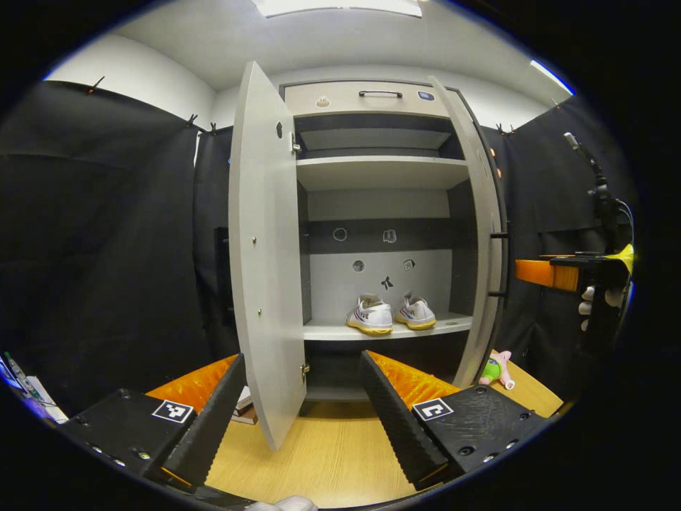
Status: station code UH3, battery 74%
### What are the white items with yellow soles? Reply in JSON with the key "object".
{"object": "pair of shoes"}

### how far between point 151,189 and the shoe cabinet located at 374,106
Use a full sentence.
Point 151,189 and the shoe cabinet located at 374,106 sit about 862 mm from each other.

### i need the depth for point 286,260
Tell me briefly.
Judging by eye, point 286,260 is 381 mm from the camera.

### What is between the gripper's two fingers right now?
The gripper isn't holding anything; its fingers are open and empty.

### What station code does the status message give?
The station code is UH3.

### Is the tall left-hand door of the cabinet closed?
No, the left-hand door is standing open.

